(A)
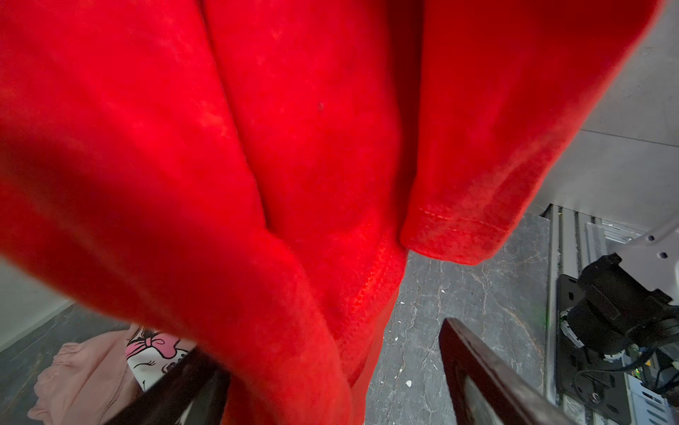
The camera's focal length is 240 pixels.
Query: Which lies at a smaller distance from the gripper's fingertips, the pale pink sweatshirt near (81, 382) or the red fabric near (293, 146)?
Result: red fabric
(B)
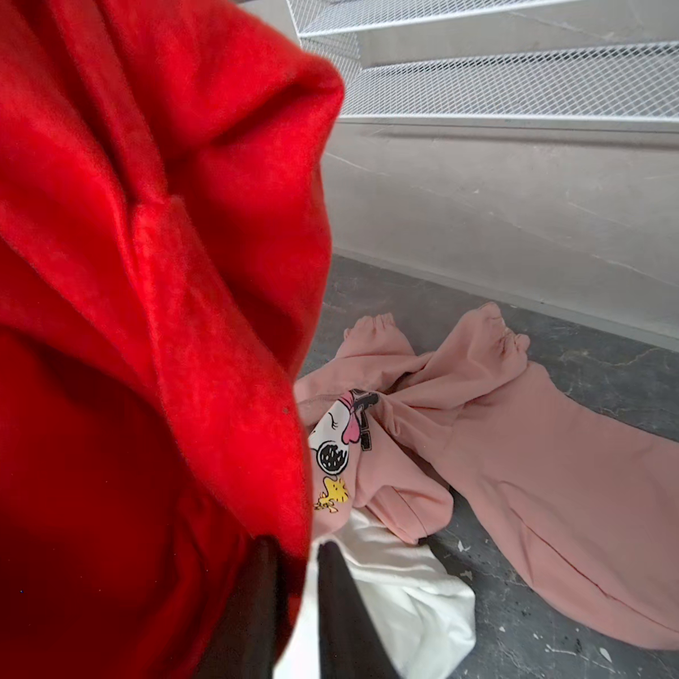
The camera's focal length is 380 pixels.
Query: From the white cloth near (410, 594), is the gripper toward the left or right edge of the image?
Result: left
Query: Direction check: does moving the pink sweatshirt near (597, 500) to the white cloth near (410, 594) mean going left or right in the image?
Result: left
